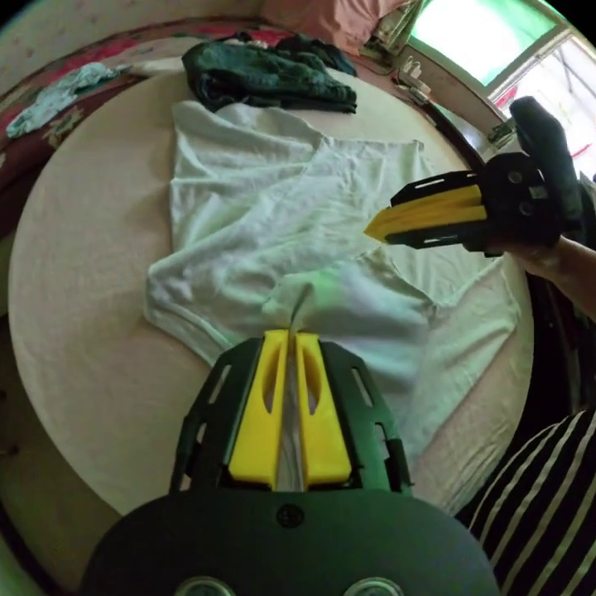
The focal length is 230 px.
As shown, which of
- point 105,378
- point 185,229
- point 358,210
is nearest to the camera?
point 105,378

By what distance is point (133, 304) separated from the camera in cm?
15.9

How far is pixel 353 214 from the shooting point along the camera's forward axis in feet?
0.831

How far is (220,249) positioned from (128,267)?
0.267ft

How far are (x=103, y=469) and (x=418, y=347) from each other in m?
0.309

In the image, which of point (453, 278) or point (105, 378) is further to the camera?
point (453, 278)

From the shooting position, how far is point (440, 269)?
0.275 m

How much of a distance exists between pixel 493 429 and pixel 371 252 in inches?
12.53

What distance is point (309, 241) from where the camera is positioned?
0.222m

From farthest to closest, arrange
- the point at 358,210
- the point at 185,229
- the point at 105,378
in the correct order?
the point at 358,210 → the point at 185,229 → the point at 105,378

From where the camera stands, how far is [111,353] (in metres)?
0.142

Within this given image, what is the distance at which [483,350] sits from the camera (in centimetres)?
25.8

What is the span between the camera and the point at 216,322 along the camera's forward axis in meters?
0.173

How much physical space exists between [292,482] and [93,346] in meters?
0.193

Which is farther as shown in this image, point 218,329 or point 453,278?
point 453,278

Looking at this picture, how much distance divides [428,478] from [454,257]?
11.44 inches

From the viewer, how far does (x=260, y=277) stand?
193mm

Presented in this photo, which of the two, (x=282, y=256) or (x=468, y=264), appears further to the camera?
(x=468, y=264)

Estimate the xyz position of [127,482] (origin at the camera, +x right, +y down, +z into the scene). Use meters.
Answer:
(-0.134, 0.136, 0.112)

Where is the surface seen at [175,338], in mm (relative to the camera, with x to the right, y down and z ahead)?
(-94, 29, 161)

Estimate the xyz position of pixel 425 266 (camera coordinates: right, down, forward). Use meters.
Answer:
(0.155, -0.043, 0.264)

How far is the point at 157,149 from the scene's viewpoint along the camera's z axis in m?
0.213

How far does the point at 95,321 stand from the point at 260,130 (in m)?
0.284
